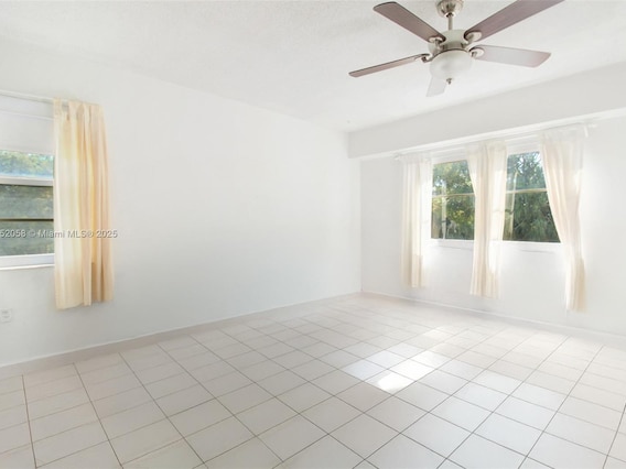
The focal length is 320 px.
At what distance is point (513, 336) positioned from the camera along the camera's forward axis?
3458 mm

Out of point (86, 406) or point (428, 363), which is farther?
point (428, 363)

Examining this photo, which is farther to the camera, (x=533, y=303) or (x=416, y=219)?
(x=416, y=219)

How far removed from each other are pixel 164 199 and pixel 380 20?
2.69m

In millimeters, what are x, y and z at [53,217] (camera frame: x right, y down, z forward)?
(-2312, -153, 2950)

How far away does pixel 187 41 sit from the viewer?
266 centimetres

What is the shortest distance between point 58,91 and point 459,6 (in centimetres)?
336

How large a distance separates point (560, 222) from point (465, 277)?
1348 millimetres

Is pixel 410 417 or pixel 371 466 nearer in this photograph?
pixel 371 466

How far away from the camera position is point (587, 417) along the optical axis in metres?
2.01

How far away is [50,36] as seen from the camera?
8.77 ft

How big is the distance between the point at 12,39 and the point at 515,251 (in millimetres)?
5439

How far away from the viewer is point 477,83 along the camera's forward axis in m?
3.30

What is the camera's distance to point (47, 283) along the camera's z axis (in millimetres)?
2938

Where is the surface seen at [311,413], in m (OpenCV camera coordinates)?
(-0.01, 1.23, 2.17)

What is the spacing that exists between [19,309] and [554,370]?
4.64 m

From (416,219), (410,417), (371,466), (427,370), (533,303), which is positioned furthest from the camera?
(416,219)

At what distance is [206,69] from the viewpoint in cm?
316

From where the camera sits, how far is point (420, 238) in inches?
183

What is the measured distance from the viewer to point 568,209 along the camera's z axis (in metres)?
3.31

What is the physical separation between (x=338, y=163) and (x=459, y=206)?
2004mm

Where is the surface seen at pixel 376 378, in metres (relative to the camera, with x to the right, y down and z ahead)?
(0.54, 1.20, 2.62)

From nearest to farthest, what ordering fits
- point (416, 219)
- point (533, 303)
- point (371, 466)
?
1. point (371, 466)
2. point (533, 303)
3. point (416, 219)
